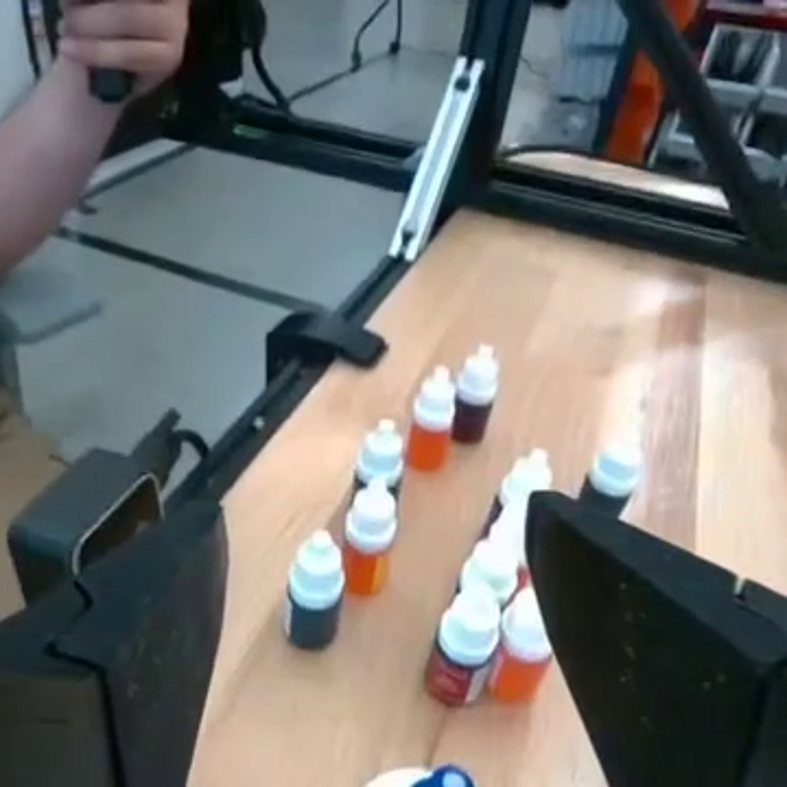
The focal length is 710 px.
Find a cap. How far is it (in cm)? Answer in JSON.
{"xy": [523, 630], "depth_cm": 21.4}
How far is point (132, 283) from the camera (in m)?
2.026
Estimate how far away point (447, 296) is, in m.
0.444
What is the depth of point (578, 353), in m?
0.402
